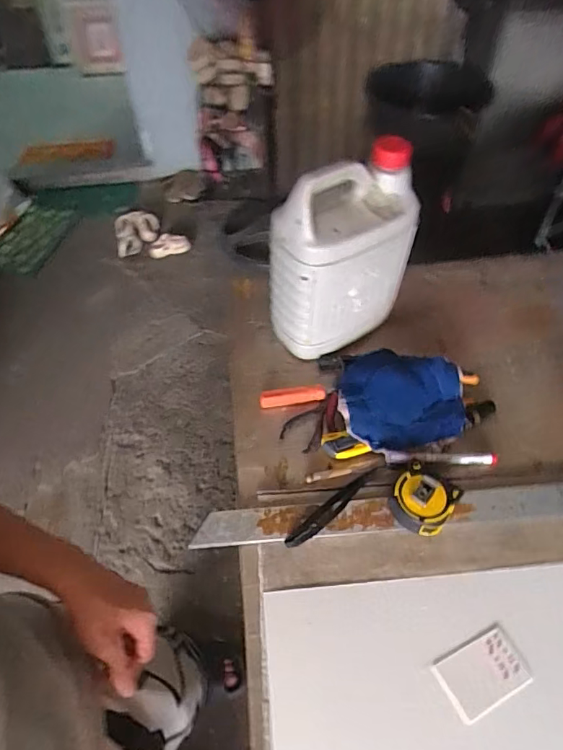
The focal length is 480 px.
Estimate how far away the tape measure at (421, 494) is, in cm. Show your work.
Edge pixels: (394, 481), (450, 517)
Real span across the view ≈ 7.5 cm
Span in the image = √((450 − 394)² + (517 − 481)²) = 67 px
Distance = focal length × real span / span in the image = 480 × 7.5 / 67 = 53.7 cm
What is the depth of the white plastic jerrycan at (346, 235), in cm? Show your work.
Edge pixels: (400, 137), (300, 359)
Real span across the view ≈ 31.9 cm
Span in the image = √((400 − 300)² + (359 − 137)²) = 243 px
Distance = focal length × real span / span in the image = 480 × 31.9 / 243 = 63.0 cm
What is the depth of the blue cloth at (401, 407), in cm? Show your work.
Edge pixels: (339, 406), (465, 406)
Real span across the view ≈ 16.4 cm
Span in the image = 465 − 339 = 126 px
Distance = focal length × real span / span in the image = 480 × 16.4 / 126 = 62.5 cm
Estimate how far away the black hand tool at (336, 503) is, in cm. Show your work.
Edge pixels: (286, 547), (377, 469)
Real span across the view ≈ 13.8 cm
Span in the image = √((377 − 286)² + (547 − 469)²) = 120 px
Distance = focal length × real span / span in the image = 480 × 13.8 / 120 = 55.2 cm
